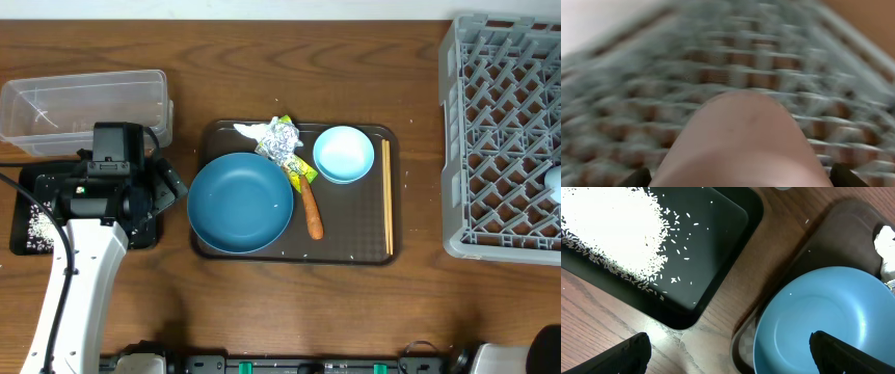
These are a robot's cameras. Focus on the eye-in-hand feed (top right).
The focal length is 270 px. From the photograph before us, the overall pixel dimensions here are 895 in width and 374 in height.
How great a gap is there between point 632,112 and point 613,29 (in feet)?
0.479

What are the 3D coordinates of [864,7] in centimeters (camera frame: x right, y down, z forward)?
(19.5, -12.4, 37.7)

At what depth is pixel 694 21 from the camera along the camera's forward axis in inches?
19.47

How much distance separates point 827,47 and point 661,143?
31.0cm

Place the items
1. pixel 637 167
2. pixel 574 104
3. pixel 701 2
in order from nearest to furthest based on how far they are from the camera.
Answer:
pixel 637 167, pixel 574 104, pixel 701 2

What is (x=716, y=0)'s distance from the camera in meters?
0.509

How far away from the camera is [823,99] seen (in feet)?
1.413

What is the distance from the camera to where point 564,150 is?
1.364ft

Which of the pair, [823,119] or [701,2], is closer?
[823,119]

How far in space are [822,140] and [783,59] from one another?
15.0 centimetres

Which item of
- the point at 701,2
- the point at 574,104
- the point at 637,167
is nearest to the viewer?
the point at 637,167

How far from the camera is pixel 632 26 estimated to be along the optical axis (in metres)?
0.462

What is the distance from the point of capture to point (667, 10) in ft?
1.607

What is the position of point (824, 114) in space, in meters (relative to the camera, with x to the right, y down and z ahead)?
(0.153, 0.034, 0.423)

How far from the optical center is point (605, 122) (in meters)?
0.431

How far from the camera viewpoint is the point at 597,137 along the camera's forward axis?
42.2 cm

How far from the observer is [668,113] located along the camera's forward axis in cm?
43.2

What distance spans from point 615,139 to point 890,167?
416 mm

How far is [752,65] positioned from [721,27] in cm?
9.7

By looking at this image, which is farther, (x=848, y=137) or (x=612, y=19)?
(x=612, y=19)

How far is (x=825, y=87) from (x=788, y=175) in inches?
15.88

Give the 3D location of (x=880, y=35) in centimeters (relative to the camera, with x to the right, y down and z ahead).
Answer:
(21.8, -8.3, 37.7)
